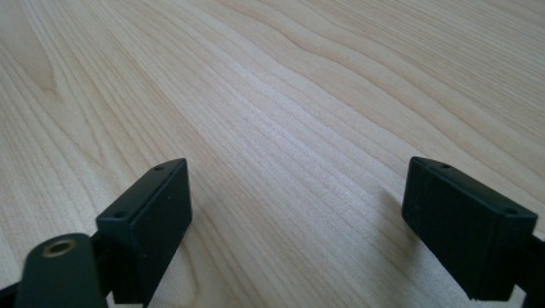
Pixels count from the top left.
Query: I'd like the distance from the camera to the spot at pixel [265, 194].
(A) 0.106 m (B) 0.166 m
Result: (A)
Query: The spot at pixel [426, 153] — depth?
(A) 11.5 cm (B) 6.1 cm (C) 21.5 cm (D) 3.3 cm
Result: (A)
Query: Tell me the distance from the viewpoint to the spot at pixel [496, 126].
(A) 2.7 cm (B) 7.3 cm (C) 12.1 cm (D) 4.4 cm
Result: (C)
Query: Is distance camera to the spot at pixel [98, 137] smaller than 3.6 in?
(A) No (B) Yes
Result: (A)
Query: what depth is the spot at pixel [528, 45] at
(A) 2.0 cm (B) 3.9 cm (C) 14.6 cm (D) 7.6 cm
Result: (C)
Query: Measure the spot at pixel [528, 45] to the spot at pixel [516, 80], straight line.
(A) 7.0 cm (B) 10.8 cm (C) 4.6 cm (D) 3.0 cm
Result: (D)
